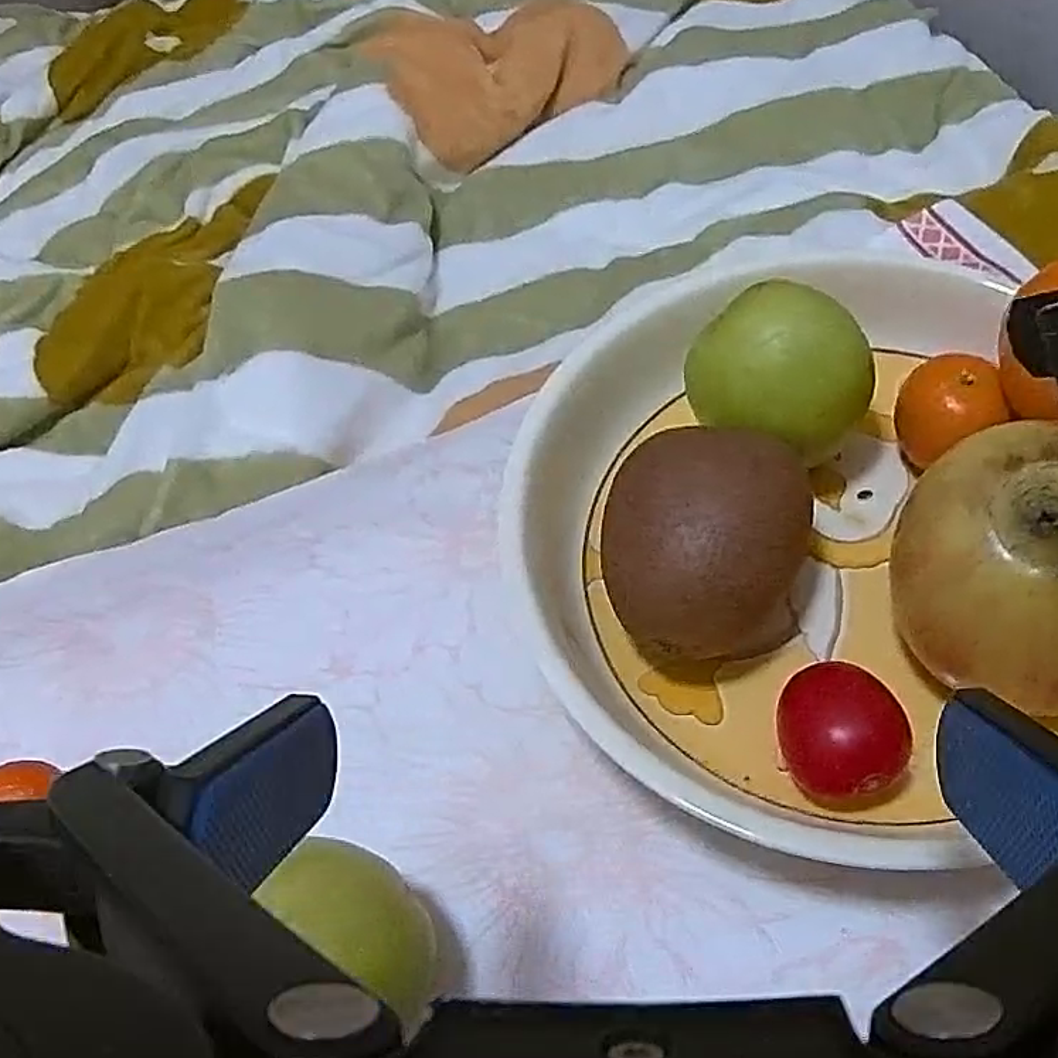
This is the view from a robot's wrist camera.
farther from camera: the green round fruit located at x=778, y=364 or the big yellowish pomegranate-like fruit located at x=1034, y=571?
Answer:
the green round fruit
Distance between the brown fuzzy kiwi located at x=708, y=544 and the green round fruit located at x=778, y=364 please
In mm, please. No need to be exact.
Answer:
58 millimeters
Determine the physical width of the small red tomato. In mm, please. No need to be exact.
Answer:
30 millimeters
